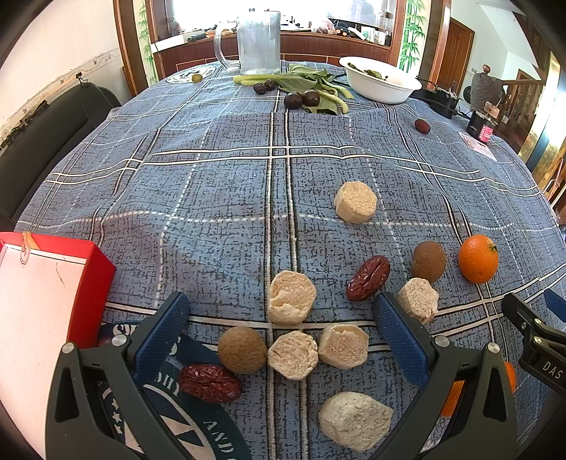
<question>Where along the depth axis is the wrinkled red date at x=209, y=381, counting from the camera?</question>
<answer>The depth is 7.4 centimeters.</answer>
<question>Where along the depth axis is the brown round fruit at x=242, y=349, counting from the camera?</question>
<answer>The depth is 8.2 centimeters.</answer>
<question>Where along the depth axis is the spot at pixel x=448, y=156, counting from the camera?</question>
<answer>The depth is 20.7 centimeters.</answer>
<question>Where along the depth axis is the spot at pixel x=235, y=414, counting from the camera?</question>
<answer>The depth is 7.5 centimeters.</answer>
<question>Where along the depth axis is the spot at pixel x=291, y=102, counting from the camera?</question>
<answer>The depth is 24.3 centimeters.</answer>
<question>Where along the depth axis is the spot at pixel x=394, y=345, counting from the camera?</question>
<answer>The depth is 7.7 centimeters.</answer>
